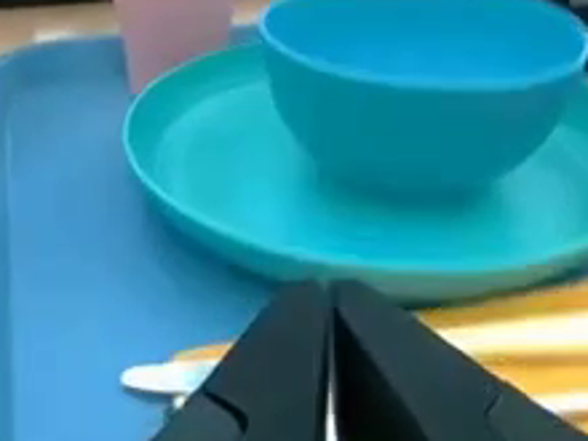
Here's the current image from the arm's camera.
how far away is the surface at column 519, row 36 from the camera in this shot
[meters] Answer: About 0.438 m from the camera.
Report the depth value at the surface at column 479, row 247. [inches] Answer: Around 15.1 in.
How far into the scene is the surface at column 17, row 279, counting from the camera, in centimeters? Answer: Somewhere near 36.6 cm.
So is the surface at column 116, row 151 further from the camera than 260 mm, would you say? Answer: Yes.
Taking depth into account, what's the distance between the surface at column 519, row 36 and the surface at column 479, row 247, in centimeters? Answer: Roughly 12.1 cm in a straight line.
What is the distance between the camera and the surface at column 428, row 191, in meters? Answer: About 0.385 m from the camera.
